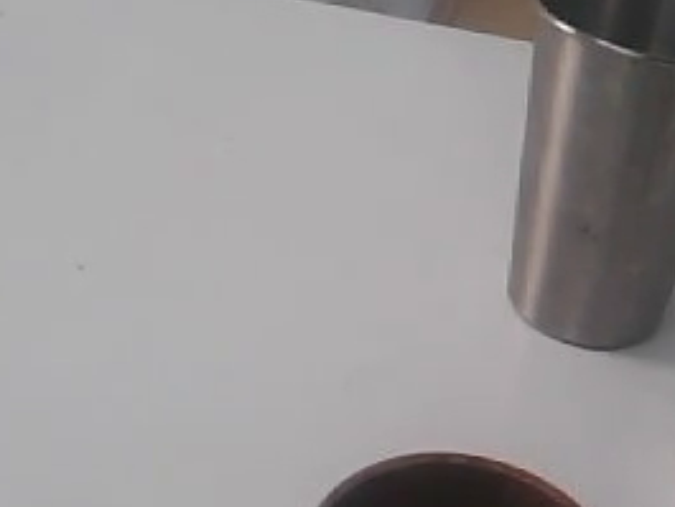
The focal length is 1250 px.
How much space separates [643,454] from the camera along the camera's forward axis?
41.5 centimetres

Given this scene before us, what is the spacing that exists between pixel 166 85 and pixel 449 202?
161 mm

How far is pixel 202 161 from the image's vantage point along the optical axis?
1.847 ft

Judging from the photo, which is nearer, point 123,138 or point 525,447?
point 525,447

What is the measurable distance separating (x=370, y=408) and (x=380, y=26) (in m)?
0.359

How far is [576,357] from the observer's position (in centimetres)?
46.2

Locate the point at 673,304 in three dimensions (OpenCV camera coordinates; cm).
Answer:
(13.7, 2.1, 50.2)

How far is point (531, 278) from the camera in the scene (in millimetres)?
466

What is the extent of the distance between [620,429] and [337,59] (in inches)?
12.58

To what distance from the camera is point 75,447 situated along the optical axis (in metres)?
0.393

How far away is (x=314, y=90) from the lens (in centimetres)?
64.2

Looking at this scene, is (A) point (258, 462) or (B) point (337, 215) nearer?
(A) point (258, 462)

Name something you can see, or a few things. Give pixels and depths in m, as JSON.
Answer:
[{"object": "tumbler", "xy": [630, 156], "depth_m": 0.411}]

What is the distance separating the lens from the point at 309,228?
1.717ft

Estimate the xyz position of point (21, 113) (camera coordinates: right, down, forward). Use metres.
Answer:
(-0.141, -0.063, 0.582)

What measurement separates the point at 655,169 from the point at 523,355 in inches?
3.50

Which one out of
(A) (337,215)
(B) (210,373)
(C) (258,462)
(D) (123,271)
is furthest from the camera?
(A) (337,215)

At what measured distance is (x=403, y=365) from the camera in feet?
1.463
